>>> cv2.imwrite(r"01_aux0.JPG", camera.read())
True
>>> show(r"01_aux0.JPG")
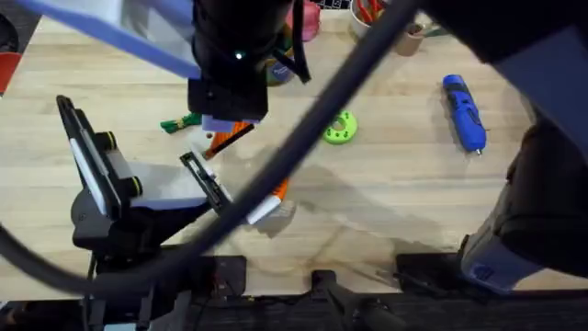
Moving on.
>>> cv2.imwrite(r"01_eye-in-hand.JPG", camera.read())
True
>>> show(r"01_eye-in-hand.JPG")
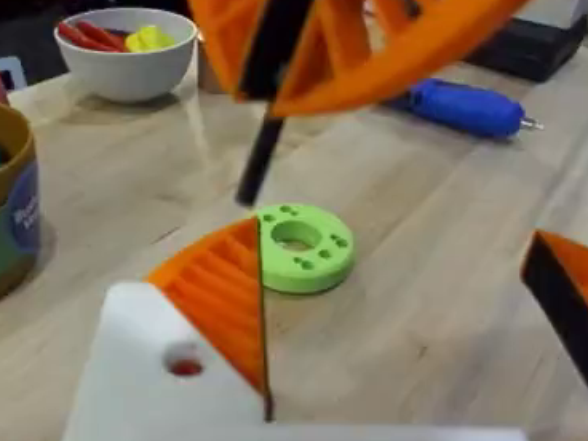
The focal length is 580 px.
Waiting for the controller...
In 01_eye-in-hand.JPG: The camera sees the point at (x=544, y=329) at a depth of 41 centimetres.
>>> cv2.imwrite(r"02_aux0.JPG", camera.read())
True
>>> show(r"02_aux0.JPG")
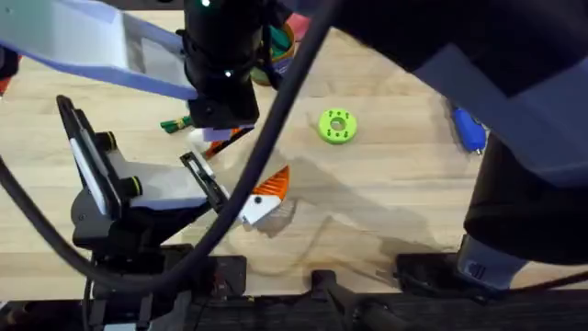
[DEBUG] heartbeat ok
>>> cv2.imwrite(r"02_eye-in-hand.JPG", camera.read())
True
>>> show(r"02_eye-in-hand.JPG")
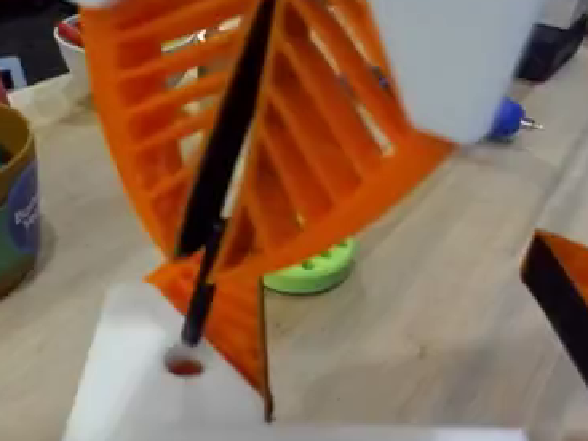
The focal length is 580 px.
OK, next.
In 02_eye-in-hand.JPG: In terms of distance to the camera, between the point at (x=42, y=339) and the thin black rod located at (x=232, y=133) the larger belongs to the point at (x=42, y=339).
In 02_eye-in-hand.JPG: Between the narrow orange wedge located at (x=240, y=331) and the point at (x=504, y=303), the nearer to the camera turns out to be the narrow orange wedge located at (x=240, y=331).
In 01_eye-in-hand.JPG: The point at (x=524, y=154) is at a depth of 61 centimetres.
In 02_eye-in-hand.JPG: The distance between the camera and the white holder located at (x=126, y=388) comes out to 10 centimetres.
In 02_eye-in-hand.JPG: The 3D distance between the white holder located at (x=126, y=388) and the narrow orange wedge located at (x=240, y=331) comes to 4 centimetres.
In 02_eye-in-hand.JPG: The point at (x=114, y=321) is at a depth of 11 centimetres.
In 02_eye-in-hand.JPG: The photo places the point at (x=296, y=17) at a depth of 12 centimetres.
